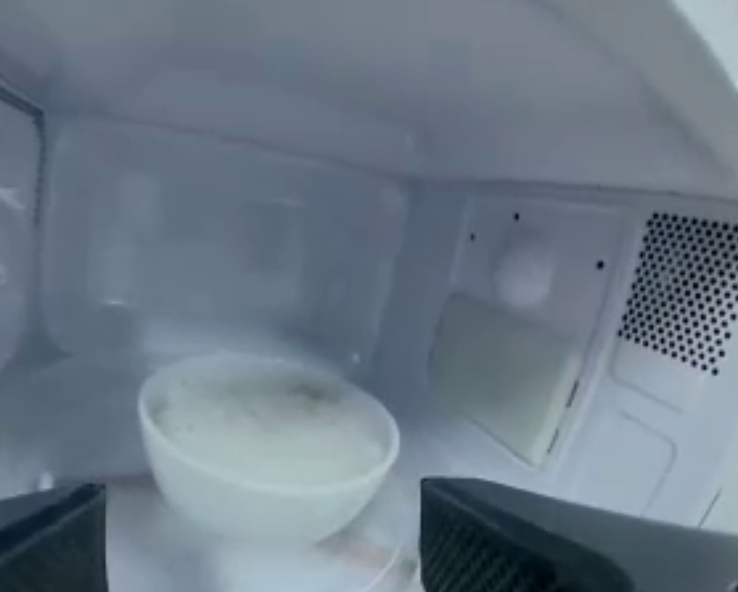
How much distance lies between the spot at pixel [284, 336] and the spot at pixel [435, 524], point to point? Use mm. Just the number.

250

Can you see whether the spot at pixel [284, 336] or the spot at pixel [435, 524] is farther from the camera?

spot at pixel [284, 336]

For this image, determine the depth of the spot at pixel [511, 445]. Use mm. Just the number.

232

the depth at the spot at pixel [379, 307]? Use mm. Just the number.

345

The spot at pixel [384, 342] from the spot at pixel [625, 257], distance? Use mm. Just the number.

200

